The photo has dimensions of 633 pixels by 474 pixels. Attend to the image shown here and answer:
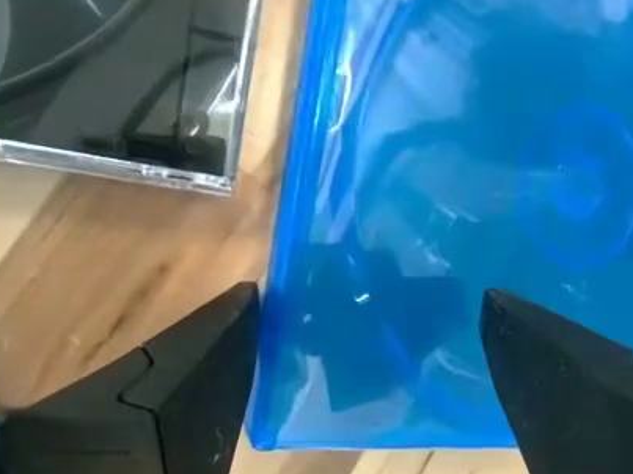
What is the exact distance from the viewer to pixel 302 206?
9.9 centimetres

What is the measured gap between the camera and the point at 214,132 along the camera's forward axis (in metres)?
0.091

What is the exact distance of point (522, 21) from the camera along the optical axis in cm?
10.9

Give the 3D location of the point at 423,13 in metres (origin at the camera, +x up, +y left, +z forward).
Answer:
(0.046, -0.022, 0.102)

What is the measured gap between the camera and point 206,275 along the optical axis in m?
0.095

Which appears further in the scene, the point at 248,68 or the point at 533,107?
the point at 533,107

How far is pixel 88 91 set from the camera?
0.085 m

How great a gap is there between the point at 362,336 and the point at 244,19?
6.6cm

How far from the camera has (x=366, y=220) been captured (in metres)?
0.104

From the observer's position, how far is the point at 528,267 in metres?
0.117

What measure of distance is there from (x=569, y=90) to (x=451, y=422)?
3.19 inches

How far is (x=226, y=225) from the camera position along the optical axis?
0.310ft

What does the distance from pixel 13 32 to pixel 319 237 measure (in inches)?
2.47

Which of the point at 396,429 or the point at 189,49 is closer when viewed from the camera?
the point at 189,49

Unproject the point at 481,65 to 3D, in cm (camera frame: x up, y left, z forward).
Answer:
(3.7, -3.6, 10.8)

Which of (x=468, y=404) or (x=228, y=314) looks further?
(x=468, y=404)

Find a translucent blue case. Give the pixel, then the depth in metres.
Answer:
(536, 204), 0.116 metres
